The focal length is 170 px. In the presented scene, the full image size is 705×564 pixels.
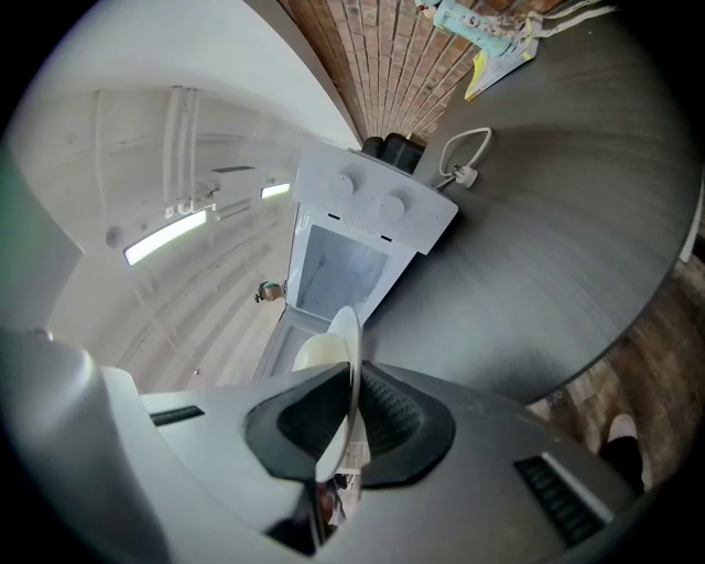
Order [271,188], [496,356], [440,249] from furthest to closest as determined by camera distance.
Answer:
[271,188]
[440,249]
[496,356]

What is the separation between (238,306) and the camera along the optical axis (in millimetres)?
4253

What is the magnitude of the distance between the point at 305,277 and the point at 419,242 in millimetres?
283

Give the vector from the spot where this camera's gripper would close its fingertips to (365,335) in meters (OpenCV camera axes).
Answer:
(0.038, 0.115, 0.387)

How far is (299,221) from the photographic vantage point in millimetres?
303

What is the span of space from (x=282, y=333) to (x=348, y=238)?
12.46 inches

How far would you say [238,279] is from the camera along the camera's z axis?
409.1 centimetres

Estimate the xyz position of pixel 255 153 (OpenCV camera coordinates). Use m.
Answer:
(-1.840, -2.332, 2.346)

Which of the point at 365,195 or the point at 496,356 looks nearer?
the point at 496,356

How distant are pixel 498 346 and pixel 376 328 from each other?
32.8 centimetres

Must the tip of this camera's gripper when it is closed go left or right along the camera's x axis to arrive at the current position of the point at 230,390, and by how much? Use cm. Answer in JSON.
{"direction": "left", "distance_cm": 4.8}

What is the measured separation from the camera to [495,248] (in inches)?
6.07

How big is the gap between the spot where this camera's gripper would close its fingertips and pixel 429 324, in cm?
16.9

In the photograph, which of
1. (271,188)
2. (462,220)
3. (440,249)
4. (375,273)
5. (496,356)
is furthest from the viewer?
(271,188)

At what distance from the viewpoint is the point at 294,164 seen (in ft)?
12.629

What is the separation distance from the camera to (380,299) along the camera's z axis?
1.353 ft

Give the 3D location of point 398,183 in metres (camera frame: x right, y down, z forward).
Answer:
(0.059, -0.133, 0.206)

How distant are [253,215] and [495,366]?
4.820m

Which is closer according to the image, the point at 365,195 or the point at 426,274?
the point at 365,195

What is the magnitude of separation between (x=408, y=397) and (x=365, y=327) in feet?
1.550

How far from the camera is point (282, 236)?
4.997m

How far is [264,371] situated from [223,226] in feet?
12.135

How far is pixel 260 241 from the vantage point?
4.670m

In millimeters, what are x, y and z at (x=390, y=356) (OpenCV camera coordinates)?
(67, 145, 298)

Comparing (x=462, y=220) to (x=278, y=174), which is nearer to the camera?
(x=462, y=220)

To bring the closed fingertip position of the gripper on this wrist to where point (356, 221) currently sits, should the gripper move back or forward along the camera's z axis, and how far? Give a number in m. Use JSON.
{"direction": "forward", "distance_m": 0.152}

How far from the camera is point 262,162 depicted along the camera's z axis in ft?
8.762
